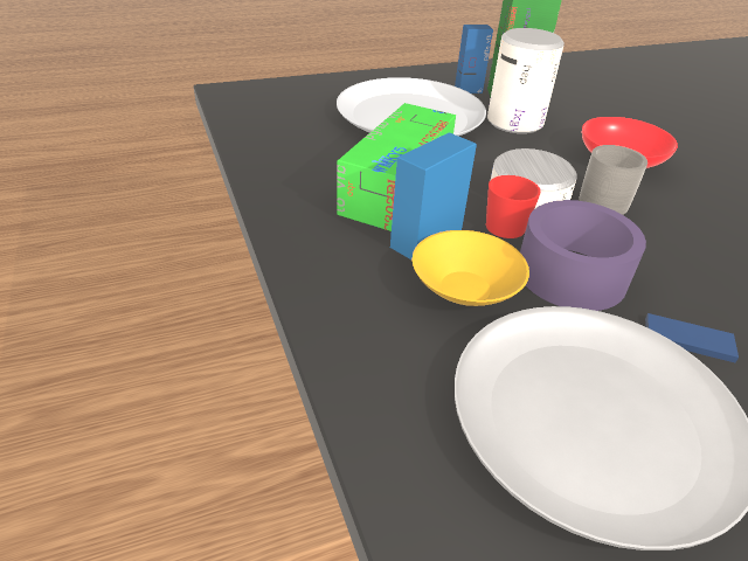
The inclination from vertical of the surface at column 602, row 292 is 0 deg.
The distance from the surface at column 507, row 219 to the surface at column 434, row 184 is 9.8 centimeters.
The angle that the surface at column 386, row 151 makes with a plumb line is 90 deg.
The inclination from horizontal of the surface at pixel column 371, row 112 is 0 deg.
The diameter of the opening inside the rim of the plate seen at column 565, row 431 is 18.7 centimeters.
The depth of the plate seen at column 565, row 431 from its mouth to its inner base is 1.6 centimeters.
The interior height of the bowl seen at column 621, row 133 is 2.9 centimeters.
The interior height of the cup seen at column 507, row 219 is 3.9 centimeters.
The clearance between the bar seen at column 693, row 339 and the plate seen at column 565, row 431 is 1.3 centimeters.
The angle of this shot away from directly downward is 51 deg.
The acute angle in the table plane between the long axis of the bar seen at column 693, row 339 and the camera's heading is 73 deg.
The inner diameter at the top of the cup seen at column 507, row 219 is 4.4 centimeters.
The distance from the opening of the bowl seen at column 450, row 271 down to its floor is 2.6 centimeters.
